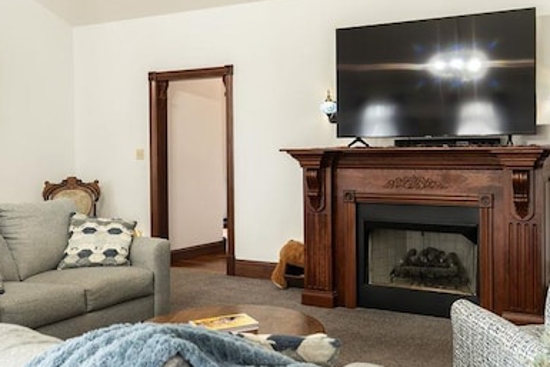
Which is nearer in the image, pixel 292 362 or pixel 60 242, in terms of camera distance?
pixel 292 362

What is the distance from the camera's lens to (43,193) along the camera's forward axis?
6.59 metres

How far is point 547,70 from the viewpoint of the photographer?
4507mm

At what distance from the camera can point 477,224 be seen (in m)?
4.37

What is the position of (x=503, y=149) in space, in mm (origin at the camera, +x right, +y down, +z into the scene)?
(1435, -215, 4012)

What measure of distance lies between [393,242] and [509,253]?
93 cm

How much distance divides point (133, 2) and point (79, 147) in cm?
172

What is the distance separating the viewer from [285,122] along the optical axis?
5640mm

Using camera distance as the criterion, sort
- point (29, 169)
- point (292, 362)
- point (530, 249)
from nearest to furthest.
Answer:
1. point (292, 362)
2. point (530, 249)
3. point (29, 169)

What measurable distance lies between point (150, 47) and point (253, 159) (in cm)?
162

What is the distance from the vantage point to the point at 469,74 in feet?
14.8

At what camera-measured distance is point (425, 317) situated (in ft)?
14.8

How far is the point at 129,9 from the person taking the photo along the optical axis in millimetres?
6314

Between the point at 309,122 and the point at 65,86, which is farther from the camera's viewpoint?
the point at 65,86

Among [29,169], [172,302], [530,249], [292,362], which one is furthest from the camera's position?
[29,169]

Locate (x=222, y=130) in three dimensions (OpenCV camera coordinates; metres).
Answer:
(-0.64, -0.64, 7.88)

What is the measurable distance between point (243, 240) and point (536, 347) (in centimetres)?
423

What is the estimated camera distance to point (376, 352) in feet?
12.4

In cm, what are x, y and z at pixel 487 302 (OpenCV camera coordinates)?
(140, 78, 425)

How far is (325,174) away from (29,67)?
11.1ft

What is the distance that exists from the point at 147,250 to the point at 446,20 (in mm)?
2623

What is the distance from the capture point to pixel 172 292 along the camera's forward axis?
5.50m

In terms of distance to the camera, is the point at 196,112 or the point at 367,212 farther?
the point at 196,112
